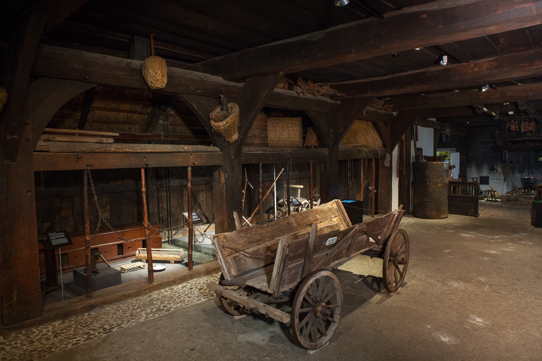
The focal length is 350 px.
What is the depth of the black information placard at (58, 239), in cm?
377.3
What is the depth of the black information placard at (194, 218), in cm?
490.2
